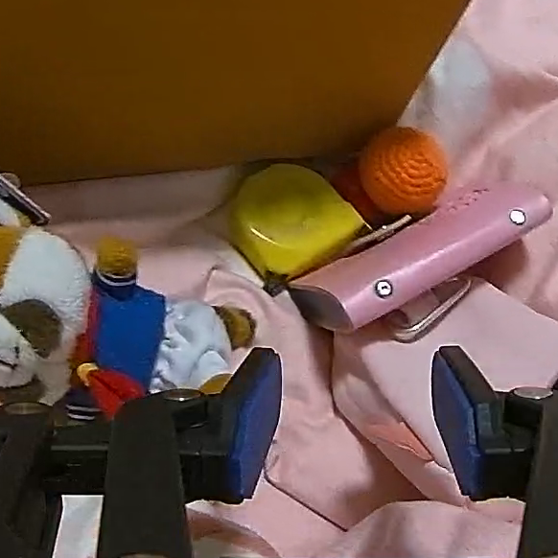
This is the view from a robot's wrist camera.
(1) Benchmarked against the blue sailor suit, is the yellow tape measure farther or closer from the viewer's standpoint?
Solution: farther
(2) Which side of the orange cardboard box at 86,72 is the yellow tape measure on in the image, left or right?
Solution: right
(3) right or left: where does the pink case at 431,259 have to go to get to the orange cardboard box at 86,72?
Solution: left
